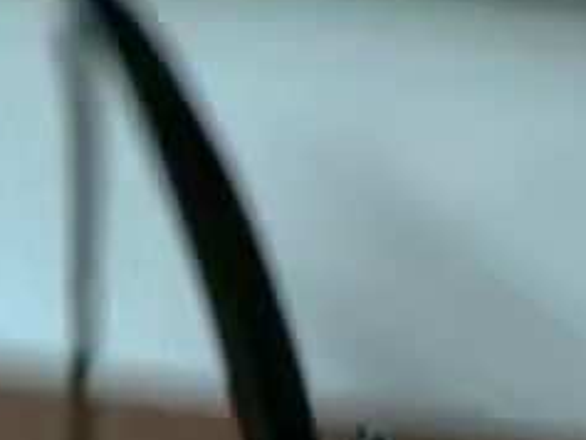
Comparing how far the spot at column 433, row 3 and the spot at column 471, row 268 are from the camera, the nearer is the spot at column 433, row 3.
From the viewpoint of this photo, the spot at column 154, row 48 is 49.7 cm away.
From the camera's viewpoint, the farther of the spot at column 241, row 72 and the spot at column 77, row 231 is the spot at column 77, row 231.
